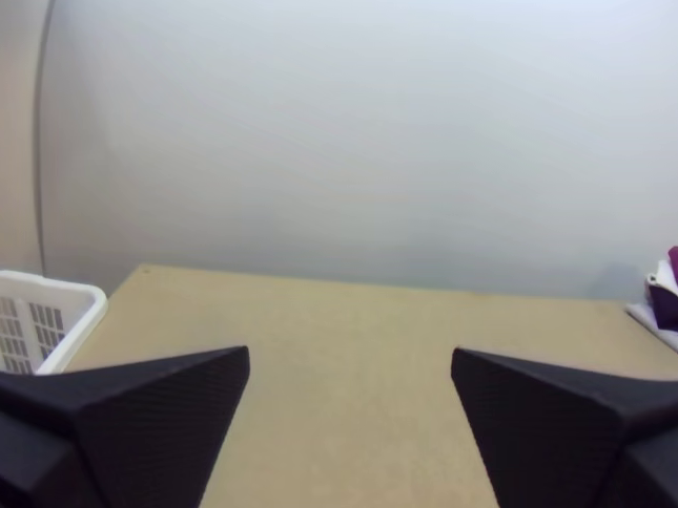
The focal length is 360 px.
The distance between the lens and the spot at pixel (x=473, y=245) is seventy-three centimetres.
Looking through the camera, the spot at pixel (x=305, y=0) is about fifty-four centimetres away.
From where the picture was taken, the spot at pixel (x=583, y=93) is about sixty-one centimetres away.
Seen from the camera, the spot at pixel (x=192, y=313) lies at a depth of forty-five centimetres.
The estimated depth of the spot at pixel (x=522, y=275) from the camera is seventy-six centimetres.
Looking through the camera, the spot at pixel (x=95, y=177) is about sixty-two centimetres away.
